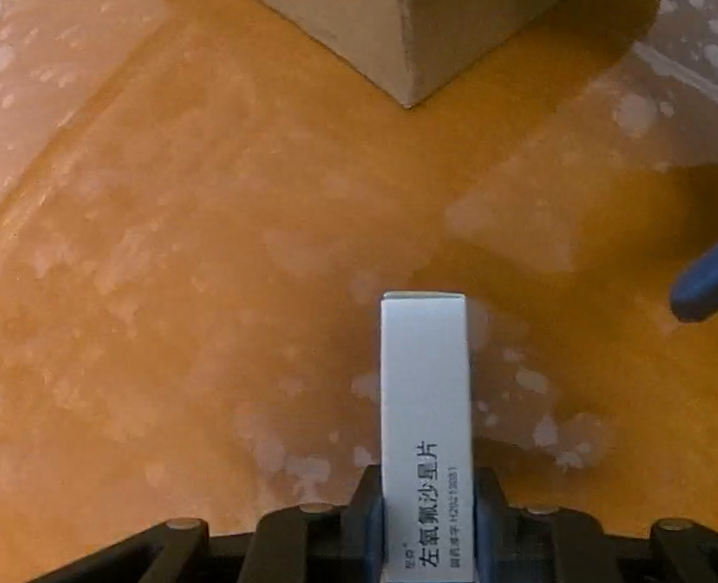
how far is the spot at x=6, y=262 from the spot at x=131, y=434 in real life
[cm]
10.7 centimetres

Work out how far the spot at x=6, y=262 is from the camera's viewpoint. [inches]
9.6 inches

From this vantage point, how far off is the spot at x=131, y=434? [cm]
20.9 centimetres

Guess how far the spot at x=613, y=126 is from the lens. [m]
0.221 metres

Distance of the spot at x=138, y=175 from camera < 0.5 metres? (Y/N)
Y

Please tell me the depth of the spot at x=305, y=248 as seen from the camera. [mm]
222 millimetres

